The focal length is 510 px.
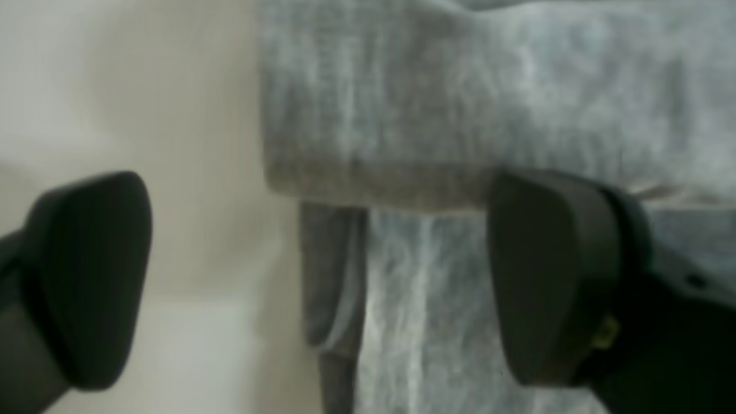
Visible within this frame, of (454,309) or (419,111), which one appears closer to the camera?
(419,111)

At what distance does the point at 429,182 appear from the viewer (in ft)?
0.353

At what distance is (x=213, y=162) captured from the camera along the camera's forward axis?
14.3 cm

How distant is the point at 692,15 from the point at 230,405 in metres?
0.162

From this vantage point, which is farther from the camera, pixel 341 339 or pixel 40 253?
pixel 341 339

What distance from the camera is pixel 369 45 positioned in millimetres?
112

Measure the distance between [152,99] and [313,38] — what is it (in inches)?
2.21

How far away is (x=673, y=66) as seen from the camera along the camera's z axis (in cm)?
12.6

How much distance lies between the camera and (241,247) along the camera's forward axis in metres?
0.145

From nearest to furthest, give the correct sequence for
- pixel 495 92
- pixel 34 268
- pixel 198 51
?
pixel 34 268 < pixel 495 92 < pixel 198 51

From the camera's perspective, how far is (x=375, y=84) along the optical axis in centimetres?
11.3

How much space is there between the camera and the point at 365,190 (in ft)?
0.357

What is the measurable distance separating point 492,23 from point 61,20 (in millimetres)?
114

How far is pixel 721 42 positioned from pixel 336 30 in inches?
3.75

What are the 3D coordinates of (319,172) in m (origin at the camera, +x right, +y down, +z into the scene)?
(-0.011, -0.007, 0.112)

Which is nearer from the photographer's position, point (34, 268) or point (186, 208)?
point (34, 268)

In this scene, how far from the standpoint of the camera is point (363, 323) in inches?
5.58

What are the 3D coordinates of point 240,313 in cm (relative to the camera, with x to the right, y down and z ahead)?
(-3.8, 3.1, 14.6)

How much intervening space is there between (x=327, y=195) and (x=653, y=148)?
7.2 cm

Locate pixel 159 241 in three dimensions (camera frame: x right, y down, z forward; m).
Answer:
(-0.060, 0.010, 0.141)

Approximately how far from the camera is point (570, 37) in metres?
0.113

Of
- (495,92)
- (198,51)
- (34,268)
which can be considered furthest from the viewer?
(198,51)

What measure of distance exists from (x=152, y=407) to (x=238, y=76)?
0.327ft
